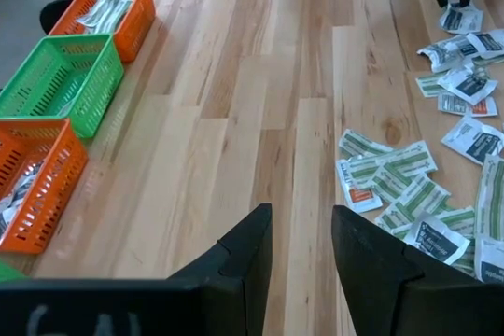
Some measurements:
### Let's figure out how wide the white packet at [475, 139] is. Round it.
roughly 5 cm

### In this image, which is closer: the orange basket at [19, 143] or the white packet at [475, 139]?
the white packet

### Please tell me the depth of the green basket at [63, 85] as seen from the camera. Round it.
roughly 44 cm

